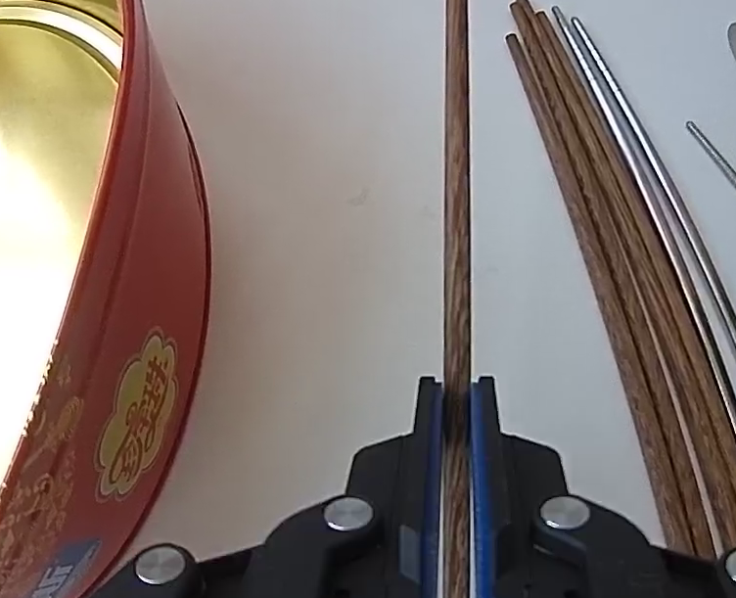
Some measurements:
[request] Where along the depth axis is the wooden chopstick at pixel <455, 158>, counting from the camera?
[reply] about 156 mm
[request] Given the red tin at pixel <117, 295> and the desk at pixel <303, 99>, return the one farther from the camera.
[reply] the desk
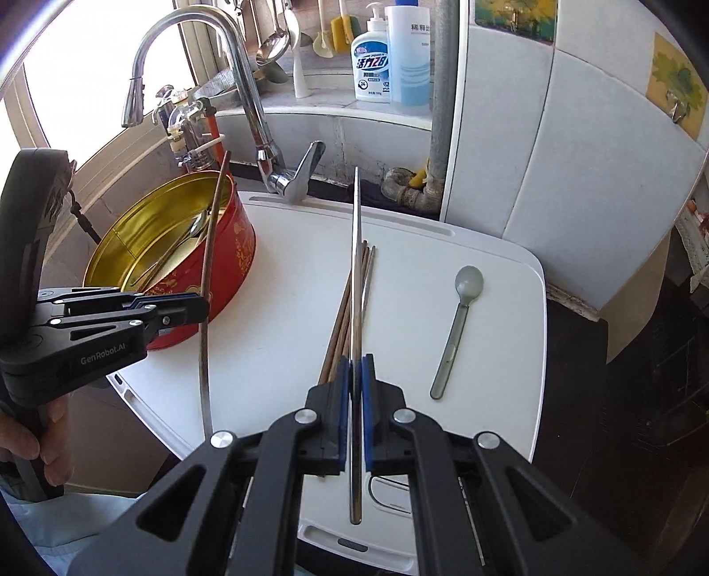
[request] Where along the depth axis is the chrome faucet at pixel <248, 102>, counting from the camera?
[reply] about 298 mm
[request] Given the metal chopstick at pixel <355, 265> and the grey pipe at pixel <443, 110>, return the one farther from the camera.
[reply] the grey pipe
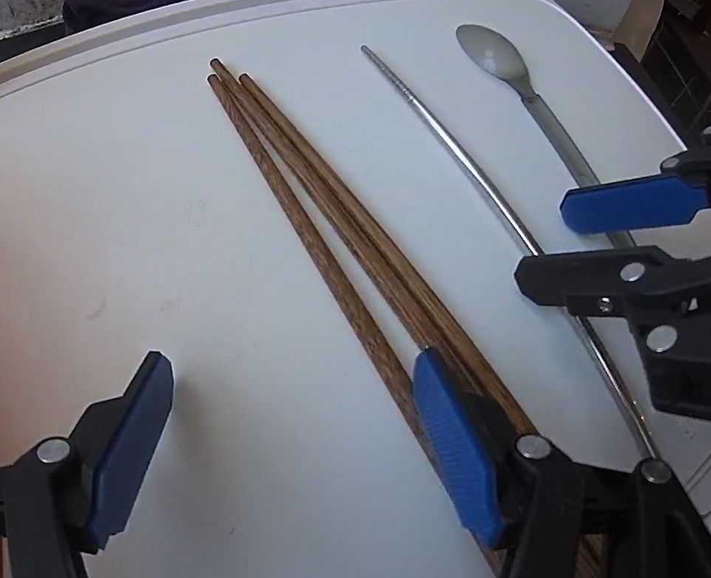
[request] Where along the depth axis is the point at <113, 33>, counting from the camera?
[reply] about 182 mm
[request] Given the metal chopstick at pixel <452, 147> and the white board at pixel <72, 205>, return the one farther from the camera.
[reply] the metal chopstick
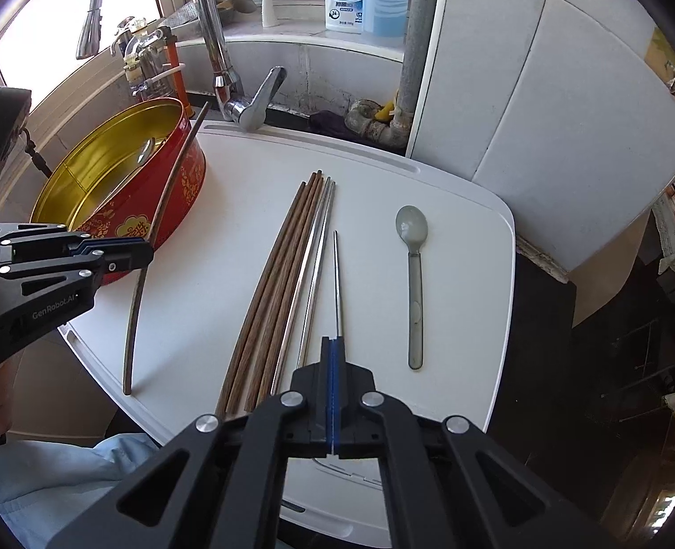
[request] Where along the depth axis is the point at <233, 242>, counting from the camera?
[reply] about 251 mm
